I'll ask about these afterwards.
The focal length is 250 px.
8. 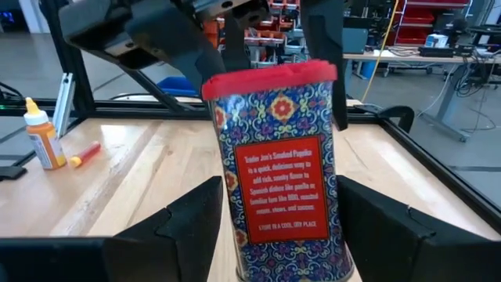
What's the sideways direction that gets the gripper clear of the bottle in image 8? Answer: Right
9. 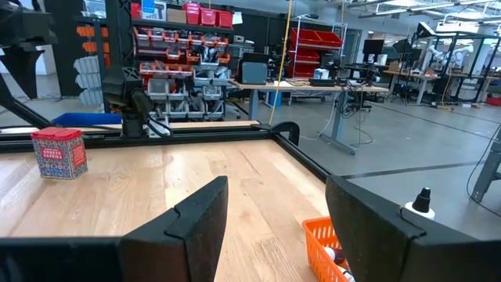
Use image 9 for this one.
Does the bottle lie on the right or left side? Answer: Right
